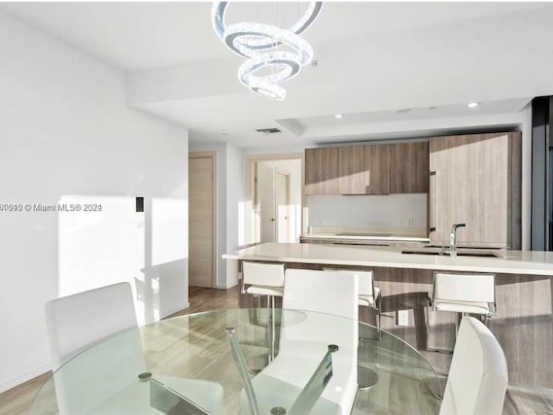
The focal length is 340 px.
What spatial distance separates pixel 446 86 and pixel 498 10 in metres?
0.62

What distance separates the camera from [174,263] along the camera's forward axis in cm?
412

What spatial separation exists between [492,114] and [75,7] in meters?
4.47

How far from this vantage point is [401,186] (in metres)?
4.79

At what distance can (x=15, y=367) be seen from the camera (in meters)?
2.39

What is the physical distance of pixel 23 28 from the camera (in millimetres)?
2473

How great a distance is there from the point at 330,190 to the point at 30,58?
12.6 ft

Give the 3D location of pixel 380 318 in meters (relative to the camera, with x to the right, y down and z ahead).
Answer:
(0.88, 0.93, 2.82)

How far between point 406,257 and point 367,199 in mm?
2786

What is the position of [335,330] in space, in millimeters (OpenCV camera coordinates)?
(324, 673, 1830)

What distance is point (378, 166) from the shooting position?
4.92m

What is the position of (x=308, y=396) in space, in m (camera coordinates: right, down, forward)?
(0.12, 0.72, 1.29)

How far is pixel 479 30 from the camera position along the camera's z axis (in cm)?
234

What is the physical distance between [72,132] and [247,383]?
2.50 m

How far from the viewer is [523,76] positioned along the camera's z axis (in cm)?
253

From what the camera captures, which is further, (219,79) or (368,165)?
(368,165)

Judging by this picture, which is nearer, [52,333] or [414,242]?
[52,333]

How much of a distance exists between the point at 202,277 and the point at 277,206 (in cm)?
251

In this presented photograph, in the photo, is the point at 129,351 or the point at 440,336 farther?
the point at 440,336

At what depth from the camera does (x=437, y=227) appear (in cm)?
441

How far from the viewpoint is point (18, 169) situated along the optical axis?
243cm

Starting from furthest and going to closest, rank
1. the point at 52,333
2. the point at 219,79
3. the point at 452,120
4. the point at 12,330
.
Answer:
the point at 452,120 > the point at 219,79 > the point at 12,330 > the point at 52,333

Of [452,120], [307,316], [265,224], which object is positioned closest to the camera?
[307,316]
